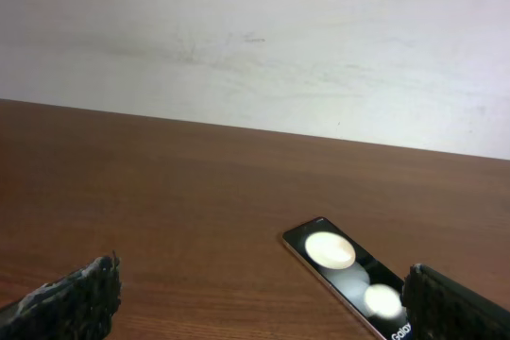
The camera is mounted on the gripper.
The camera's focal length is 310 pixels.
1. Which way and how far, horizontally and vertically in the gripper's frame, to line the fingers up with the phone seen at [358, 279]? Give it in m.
0.095 metres to the right / 0.171 metres down
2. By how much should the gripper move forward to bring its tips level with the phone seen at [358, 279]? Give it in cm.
16.8 centimetres
